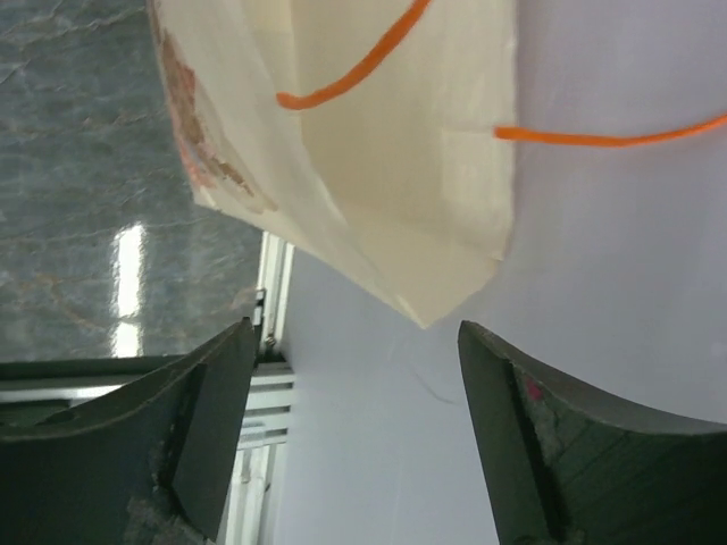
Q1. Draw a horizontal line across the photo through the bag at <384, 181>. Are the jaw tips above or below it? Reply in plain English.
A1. In the photo, the jaw tips are below the bag at <384, 181>.

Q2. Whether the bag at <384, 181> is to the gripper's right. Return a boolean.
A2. true

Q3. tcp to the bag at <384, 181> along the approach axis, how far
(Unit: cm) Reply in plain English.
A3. The along-axis distance from the fingertips to the bag at <384, 181> works out to 17.4 cm.

